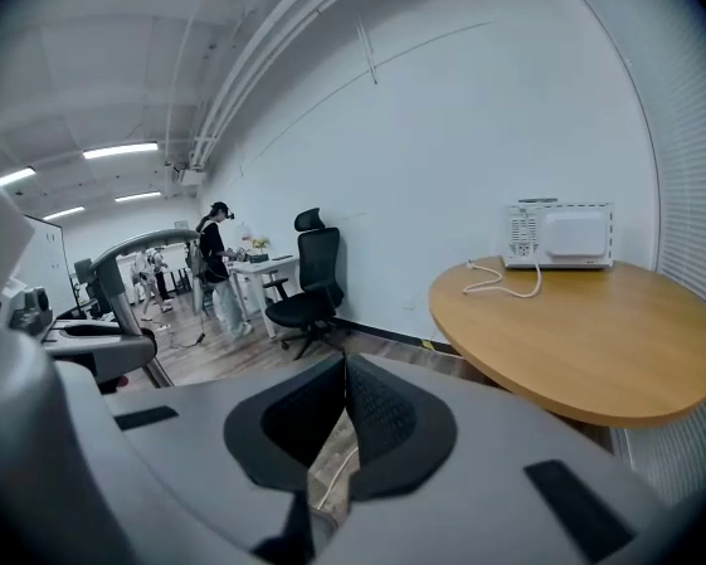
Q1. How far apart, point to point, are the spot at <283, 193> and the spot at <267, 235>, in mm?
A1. Around 723mm.

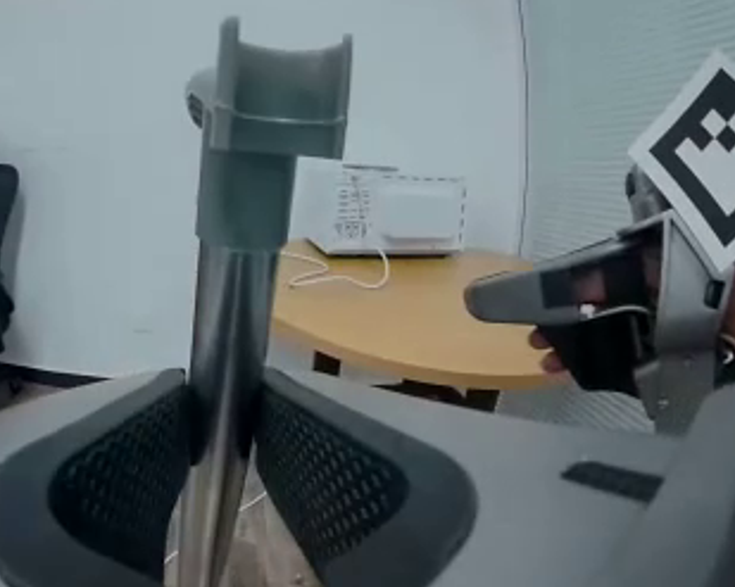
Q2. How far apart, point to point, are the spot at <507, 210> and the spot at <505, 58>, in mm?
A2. Around 575mm.

